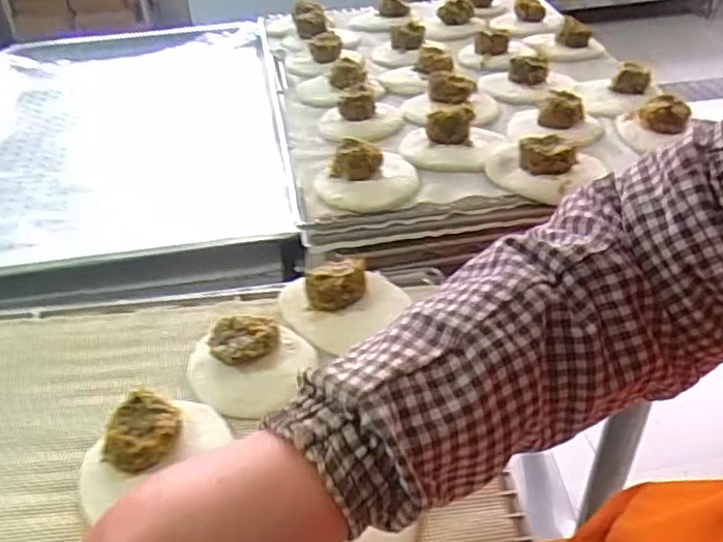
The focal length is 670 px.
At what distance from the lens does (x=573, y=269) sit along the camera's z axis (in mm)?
285

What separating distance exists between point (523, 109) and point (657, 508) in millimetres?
408

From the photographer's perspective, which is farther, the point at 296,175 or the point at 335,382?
the point at 296,175

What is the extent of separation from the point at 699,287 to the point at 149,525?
237mm

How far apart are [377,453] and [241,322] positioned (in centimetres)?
22.7

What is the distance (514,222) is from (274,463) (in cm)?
36.5

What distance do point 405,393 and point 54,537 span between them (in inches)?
9.05

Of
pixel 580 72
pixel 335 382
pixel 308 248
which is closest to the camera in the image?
pixel 335 382

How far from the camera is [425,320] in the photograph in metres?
0.275

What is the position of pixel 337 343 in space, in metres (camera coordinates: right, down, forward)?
(-0.016, 0.050, 0.462)

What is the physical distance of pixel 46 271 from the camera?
55.4 cm

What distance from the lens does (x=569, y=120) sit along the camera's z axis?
2.067 ft

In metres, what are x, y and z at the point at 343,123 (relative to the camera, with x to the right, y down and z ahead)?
(-0.017, -0.147, 0.664)

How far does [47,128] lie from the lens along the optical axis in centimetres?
79.1

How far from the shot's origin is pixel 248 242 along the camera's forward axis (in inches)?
22.42

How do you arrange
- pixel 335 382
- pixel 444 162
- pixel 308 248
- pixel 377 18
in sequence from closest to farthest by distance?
pixel 335 382 → pixel 308 248 → pixel 444 162 → pixel 377 18

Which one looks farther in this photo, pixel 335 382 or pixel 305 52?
pixel 305 52

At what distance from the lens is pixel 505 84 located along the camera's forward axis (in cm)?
74.4

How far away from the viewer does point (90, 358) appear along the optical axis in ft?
1.522

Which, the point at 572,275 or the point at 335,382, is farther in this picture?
the point at 572,275

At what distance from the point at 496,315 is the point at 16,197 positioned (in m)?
0.580

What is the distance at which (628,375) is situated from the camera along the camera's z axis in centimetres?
29.0

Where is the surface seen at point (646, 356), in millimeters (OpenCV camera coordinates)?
(125, 37, 289)
